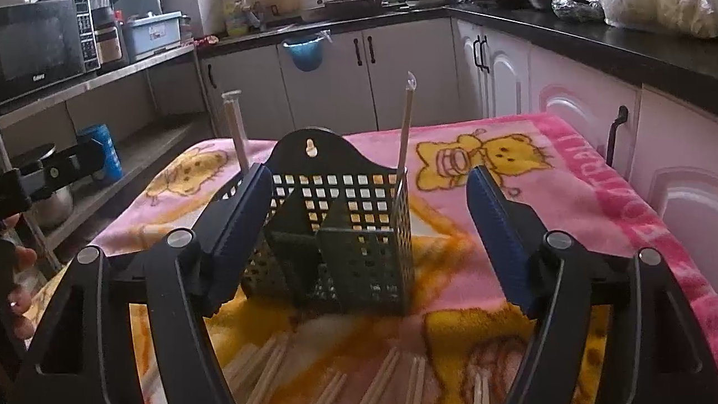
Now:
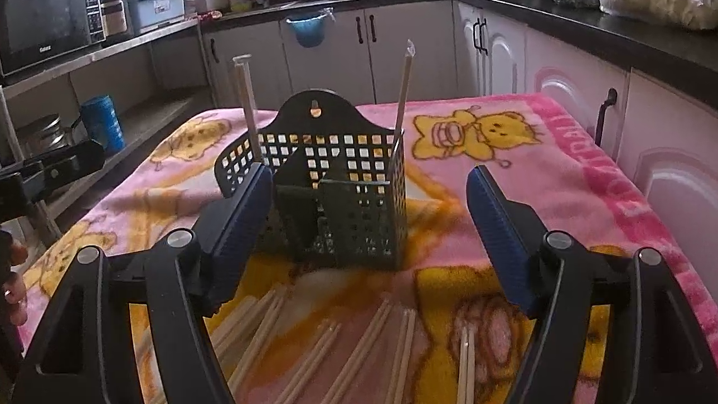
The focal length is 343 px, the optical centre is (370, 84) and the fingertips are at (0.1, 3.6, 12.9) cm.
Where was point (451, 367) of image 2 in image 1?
out of view
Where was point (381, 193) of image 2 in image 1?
[384, 241]
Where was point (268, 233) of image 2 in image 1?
[266, 275]
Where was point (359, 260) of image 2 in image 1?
[364, 305]
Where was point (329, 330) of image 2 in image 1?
[334, 379]
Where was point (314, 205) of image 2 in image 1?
[314, 249]
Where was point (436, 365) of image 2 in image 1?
out of view
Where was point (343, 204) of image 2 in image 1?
[343, 251]
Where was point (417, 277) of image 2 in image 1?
[426, 322]
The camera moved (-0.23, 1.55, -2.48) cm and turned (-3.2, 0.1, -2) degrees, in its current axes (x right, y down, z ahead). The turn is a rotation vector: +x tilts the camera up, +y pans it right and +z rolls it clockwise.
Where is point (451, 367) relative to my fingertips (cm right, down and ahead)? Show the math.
In image 1: out of view, so can't triangulate
Estimated depth ≈ 18.5 cm
Right of the camera ≈ 6.1 cm
Down from the camera ≈ 21.1 cm
Offset = (right, down, depth) - fingertips = (6.1, 21.1, 18.5) - (0.1, 3.6, 12.9) = (6.0, 17.5, 5.6) cm
Would closing now pinch that exact spot? no
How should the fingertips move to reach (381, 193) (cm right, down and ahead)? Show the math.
In image 1: (384, 241)
Lens distortion: too large to triangulate
Estimated depth ≈ 26.8 cm
Right of the camera ≈ 0.9 cm
Down from the camera ≈ 8.8 cm
Offset = (right, down, depth) - fingertips = (0.9, 8.8, 26.8) - (0.1, 3.6, 12.9) = (0.8, 5.2, 13.9) cm
Would closing now pinch that exact spot? no
